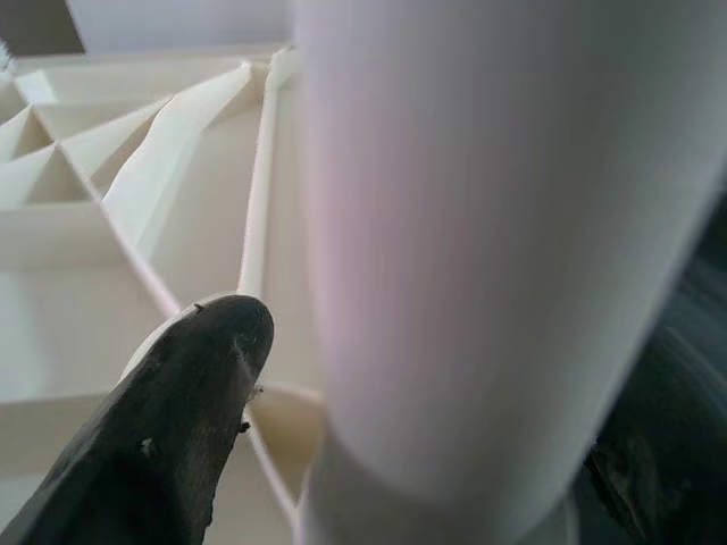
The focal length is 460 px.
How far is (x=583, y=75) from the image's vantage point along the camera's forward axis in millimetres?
39

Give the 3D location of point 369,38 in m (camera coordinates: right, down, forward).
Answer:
(0.001, -0.032, 0.064)

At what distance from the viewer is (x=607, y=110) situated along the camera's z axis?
0.135ft

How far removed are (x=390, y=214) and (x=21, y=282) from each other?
0.189 m

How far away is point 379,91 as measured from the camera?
6.2 centimetres

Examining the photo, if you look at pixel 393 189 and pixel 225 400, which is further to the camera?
pixel 225 400

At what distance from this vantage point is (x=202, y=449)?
65 mm

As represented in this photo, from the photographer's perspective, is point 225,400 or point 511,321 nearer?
point 511,321

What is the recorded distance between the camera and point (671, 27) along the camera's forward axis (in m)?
0.041

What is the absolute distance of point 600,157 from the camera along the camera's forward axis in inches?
1.72

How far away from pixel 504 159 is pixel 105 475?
0.055 metres

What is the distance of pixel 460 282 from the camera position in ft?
0.146

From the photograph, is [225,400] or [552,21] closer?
[552,21]

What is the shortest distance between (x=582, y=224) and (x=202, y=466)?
5.8 centimetres

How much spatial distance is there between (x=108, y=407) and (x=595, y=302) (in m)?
0.060

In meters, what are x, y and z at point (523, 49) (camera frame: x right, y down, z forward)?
(0.013, -0.018, 0.038)

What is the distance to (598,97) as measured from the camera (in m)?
0.040

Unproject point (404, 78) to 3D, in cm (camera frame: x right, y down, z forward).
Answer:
(0.5, -2.2, 5.5)

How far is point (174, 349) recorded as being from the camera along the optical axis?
0.068 meters

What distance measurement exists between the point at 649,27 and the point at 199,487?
7.3 centimetres
